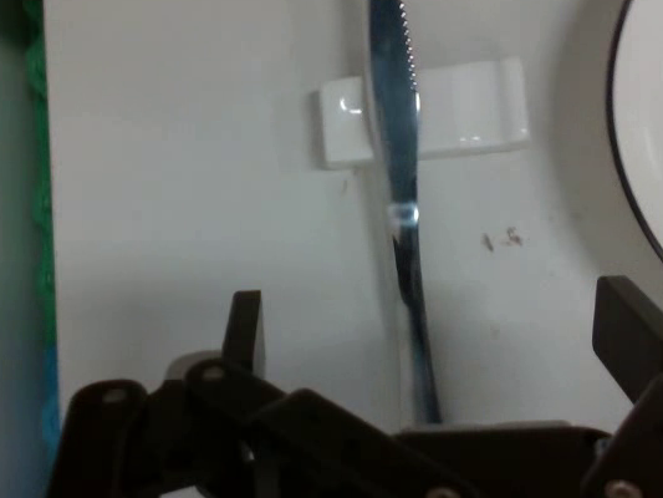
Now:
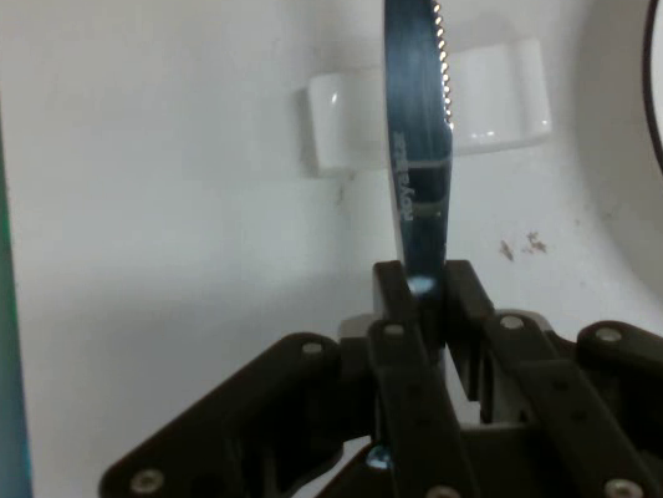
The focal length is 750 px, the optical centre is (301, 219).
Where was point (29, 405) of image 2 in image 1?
[60, 360]
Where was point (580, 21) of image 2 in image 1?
[561, 44]
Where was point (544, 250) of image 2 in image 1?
[520, 243]
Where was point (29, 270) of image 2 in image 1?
[65, 241]
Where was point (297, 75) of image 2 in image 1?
[310, 78]
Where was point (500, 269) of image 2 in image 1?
[482, 259]
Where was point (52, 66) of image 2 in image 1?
[94, 62]
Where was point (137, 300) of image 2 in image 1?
[160, 272]
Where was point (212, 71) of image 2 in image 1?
[235, 72]
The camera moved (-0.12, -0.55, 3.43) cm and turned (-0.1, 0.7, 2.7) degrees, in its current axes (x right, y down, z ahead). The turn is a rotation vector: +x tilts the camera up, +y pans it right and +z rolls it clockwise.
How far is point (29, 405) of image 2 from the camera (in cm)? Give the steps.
Match in image 1: (60, 360)
Lens distortion: small
Corrected for the turn = (60, 360) rotated by (0.1, -0.7, -2.7) degrees = (57, 371)
Parallax in y = 371 - 405 = -34 px
Pixels from centre = 371 - 219 = 152 px
Depth = (focal length · move down - pixels from centre · move ahead) / parallax = (750 · (-0.55) - 152 · 3.43) / (-34) = (-412.5 - 521.36) / (-34) = -933.86 / (-34) = 27.5 cm
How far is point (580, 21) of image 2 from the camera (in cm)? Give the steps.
Match in image 1: (561, 44)
Lens distortion: small
Corrected for the turn = (561, 44) rotated by (0.1, -0.7, -2.7) degrees = (542, 32)
Parallax in x = 542 - 580 = -38 px
Pixels from centre = 542 - 301 = 241 px
Depth = (focal length · move right - pixels from centre · move ahead) / parallax = (750 · (-0.12) - 241 · 3.43) / (-38) = (-90 - 826.63) / (-38) = -916.63 / (-38) = 24.1 cm
